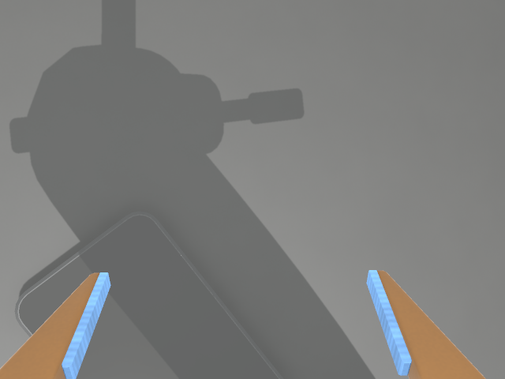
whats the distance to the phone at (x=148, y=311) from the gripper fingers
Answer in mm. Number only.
98
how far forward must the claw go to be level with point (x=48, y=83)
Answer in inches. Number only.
4.5
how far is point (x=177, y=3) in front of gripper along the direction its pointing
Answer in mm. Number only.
156
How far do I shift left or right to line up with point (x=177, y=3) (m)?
left by 0.033
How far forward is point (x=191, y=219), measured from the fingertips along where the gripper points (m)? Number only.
0.091
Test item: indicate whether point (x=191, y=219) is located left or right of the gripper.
left
